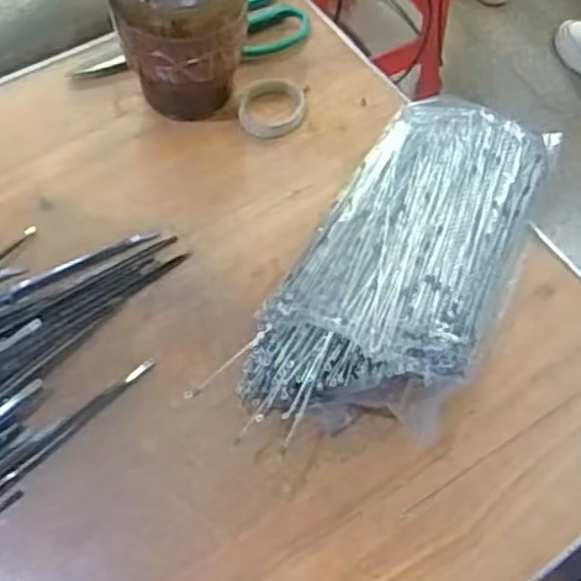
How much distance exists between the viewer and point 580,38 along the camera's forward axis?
1.441 metres

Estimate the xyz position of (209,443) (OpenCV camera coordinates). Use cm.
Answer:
(-4.5, 8.4, 40.8)

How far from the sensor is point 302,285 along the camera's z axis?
16.88 inches

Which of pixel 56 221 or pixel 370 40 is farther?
pixel 370 40

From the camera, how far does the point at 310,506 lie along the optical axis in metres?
0.401

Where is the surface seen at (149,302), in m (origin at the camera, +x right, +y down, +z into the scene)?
(-0.086, 0.007, 0.453)

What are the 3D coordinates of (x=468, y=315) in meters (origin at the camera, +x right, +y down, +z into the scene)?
(0.098, 0.014, 0.409)

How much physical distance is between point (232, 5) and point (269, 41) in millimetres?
116

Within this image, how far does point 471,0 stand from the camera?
149.7 cm

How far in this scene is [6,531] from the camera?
387 millimetres

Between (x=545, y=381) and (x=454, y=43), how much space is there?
1.169m

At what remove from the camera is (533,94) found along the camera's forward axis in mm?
1454

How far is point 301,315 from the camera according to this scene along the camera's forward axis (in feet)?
1.364

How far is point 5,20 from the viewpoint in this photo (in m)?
0.550

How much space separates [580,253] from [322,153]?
890mm

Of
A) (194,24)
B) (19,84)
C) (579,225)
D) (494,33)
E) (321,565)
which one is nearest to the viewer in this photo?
(321,565)

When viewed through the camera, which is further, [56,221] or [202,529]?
[56,221]

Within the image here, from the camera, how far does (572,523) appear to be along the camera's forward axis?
40.7 cm

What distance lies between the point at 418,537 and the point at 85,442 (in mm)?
187

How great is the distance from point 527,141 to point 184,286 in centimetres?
23.7

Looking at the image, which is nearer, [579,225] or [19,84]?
[19,84]

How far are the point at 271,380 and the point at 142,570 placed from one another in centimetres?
11.7

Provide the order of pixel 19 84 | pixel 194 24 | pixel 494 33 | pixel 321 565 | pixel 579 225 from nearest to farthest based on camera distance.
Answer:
1. pixel 321 565
2. pixel 194 24
3. pixel 19 84
4. pixel 579 225
5. pixel 494 33
